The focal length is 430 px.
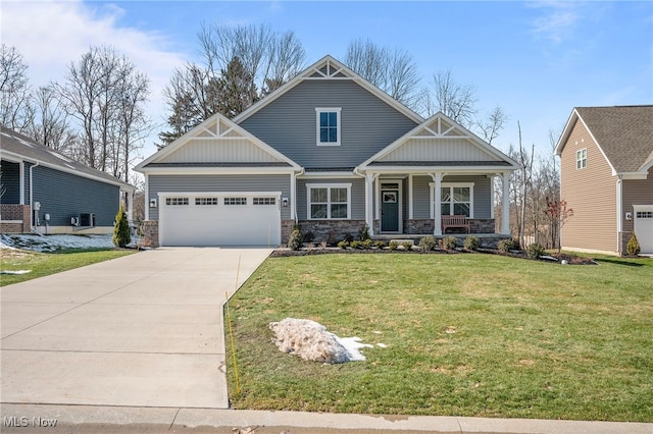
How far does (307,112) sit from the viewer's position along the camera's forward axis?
20016 mm

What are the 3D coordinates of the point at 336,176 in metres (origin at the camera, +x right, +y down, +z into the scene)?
(0.43, -1.79, 19.12)

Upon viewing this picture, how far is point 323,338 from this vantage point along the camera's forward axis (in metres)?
4.86

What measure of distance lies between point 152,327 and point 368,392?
345 cm

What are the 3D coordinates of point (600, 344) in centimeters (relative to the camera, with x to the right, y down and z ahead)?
(343, 160, 540)

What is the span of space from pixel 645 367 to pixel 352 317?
3.58m

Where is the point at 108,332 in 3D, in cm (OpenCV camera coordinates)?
(-288, 153, 570)

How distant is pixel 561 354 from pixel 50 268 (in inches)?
453

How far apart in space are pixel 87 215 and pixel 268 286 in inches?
803

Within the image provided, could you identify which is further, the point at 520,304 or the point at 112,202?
the point at 112,202

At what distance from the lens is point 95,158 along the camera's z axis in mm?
35844

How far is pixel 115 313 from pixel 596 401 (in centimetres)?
634

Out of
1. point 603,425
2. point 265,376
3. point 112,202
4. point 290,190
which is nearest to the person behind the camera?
point 603,425

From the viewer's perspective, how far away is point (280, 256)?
13.9 metres

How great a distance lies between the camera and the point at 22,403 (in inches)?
147

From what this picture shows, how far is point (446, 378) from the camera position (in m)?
4.25

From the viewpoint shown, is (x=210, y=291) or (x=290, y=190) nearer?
(x=210, y=291)

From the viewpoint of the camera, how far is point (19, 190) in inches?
752

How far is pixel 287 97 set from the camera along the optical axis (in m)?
20.0

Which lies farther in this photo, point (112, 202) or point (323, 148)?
point (112, 202)

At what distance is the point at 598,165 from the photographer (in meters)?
21.9

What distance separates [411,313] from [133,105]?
1403 inches

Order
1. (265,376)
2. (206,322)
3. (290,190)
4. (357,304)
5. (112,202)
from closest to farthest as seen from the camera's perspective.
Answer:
(265,376) → (206,322) → (357,304) → (290,190) → (112,202)
